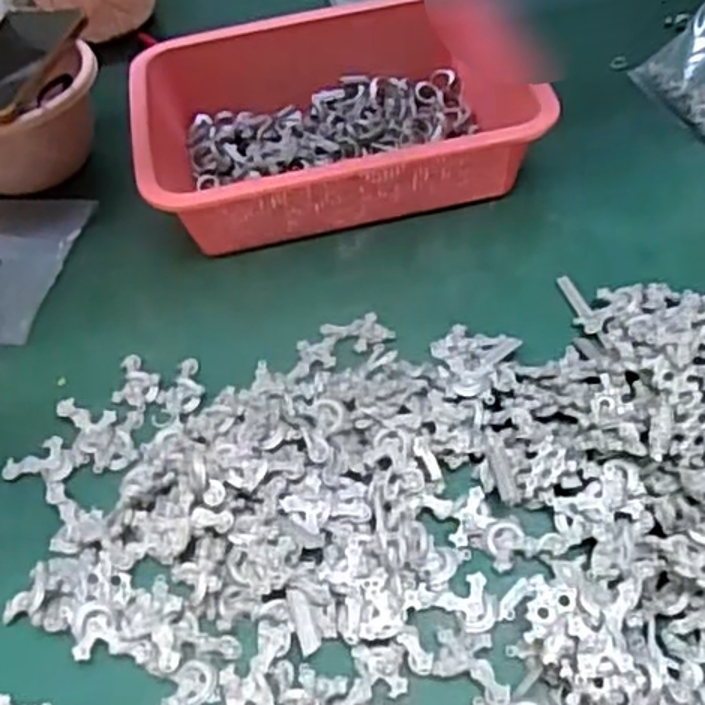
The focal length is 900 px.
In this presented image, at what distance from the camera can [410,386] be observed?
21.25 inches

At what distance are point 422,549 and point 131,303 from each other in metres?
0.295

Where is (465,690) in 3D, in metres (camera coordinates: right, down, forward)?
(0.055, 0.164, 0.442)

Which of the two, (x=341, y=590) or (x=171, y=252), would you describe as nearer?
(x=341, y=590)

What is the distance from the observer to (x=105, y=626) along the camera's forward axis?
0.470 meters

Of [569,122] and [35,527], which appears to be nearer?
[35,527]

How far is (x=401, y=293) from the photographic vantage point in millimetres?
635

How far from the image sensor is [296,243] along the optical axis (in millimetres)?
679

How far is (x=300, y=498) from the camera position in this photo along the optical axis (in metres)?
0.501

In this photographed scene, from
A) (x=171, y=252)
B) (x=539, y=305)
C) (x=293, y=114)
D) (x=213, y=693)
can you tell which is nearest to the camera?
(x=213, y=693)

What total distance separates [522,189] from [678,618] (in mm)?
357

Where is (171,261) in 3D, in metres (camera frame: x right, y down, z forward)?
(-0.136, -0.068, 0.676)

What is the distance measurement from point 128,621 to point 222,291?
0.257 m

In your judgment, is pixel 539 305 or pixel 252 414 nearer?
pixel 252 414

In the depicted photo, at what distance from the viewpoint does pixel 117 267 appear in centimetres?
68.1

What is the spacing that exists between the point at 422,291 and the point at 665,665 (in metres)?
0.294

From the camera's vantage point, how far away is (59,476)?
547 millimetres

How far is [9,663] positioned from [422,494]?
0.772 feet

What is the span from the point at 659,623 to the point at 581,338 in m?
0.198

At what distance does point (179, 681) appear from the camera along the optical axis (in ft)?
1.492

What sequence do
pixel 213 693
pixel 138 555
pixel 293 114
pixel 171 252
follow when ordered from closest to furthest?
pixel 213 693
pixel 138 555
pixel 171 252
pixel 293 114

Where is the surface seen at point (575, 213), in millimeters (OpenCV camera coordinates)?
(166, -104, 672)

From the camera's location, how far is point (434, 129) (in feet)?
2.434
